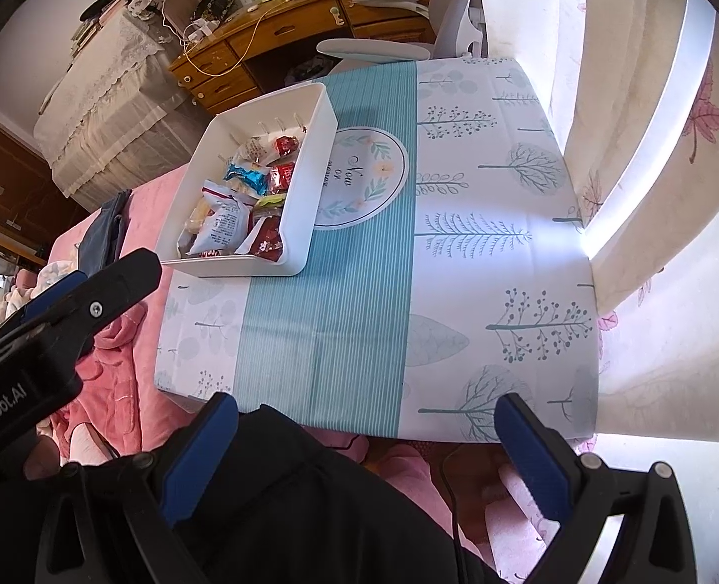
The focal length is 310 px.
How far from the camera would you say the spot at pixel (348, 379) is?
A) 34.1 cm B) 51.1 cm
A)
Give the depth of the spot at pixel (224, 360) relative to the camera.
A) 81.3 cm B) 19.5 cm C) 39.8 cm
C)
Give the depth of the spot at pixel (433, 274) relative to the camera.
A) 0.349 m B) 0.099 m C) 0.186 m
A)
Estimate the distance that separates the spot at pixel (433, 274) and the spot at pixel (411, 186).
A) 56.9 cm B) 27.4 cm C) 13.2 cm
C)
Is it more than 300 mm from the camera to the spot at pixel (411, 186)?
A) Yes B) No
A)
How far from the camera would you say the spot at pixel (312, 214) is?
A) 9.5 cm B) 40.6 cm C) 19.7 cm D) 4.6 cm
B)
